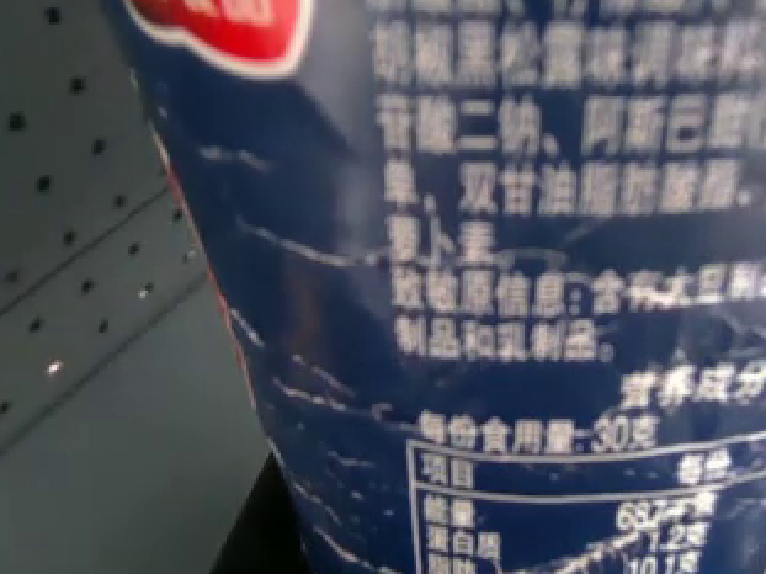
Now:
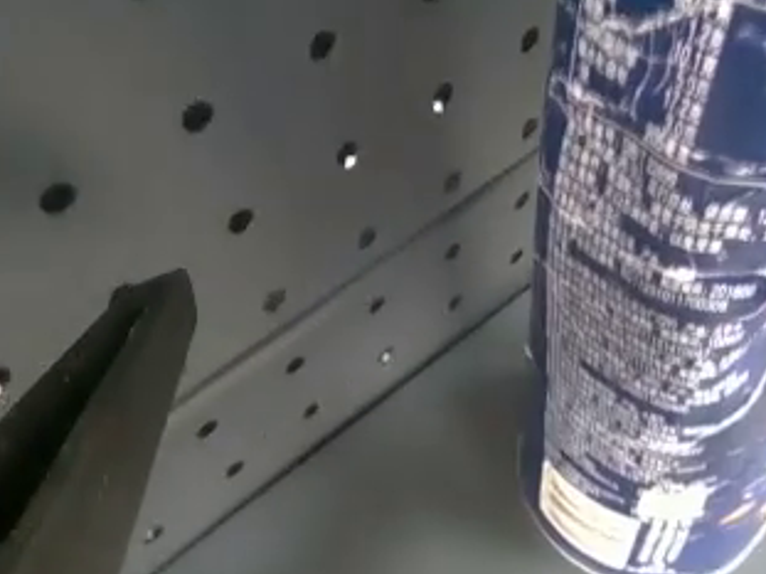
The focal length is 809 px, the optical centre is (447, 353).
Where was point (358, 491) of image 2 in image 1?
[45, 461]
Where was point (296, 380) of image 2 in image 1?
out of view
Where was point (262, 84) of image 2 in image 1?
out of view
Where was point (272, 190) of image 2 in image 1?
out of view
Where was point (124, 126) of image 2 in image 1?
out of view
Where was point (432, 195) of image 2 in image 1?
[56, 248]
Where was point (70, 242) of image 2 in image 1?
out of view
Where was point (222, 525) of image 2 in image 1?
out of view
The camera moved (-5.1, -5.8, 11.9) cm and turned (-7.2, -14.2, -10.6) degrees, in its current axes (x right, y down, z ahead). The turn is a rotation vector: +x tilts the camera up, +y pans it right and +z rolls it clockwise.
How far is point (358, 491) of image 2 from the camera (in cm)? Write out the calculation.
In image 1: (45, 461)
Lens distortion: small
With the camera's turn undone = (45, 461) rotated by (7.2, 14.2, 10.6) degrees = (269, 303)
Shift in y = 303 - 491 = -188 px
Pixels from centre = 303 - 353 = -50 px
Depth = (focal length · move down - pixels from centre · move ahead) / shift = (809 · (-5.8) - (-50) · 11.9) / (-188) = (-4692.2 - (-595)) / (-188) = -4097.2 / (-188) = 21.8 cm
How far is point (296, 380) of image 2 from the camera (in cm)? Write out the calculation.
In image 1: out of view, so can't triangulate
Depth by eye ≈ 19.9 cm
